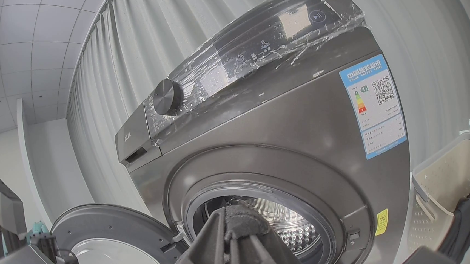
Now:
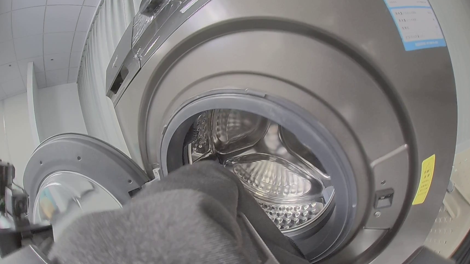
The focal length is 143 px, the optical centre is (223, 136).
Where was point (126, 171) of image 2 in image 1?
[156, 232]
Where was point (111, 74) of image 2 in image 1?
[125, 149]
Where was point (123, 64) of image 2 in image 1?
[141, 146]
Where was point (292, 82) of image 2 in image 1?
[284, 180]
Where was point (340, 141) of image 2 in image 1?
[316, 209]
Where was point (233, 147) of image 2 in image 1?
hidden
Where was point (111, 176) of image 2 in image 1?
[144, 238]
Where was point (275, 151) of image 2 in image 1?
hidden
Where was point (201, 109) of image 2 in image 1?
[221, 194]
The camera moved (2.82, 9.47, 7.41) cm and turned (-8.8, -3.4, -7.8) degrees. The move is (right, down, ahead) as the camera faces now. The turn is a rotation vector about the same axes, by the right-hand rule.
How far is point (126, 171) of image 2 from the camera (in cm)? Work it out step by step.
In image 1: (156, 232)
Lens distortion: too large to triangulate
Depth by eye ≈ 26.1 cm
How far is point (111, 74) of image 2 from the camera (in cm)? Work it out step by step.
In image 1: (125, 149)
Lens distortion: too large to triangulate
Depth by eye ≈ 27.3 cm
